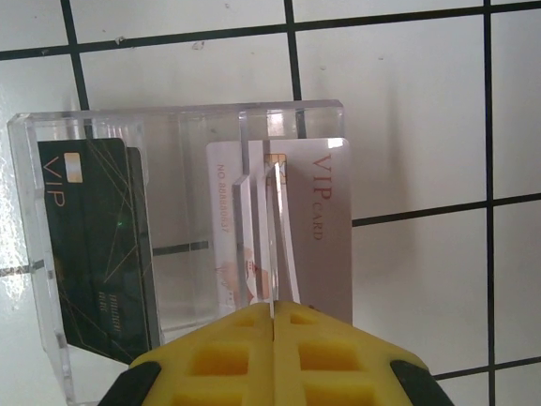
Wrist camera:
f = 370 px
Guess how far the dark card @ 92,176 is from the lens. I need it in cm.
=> 13.5cm.
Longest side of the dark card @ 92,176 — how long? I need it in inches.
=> 3.4in.
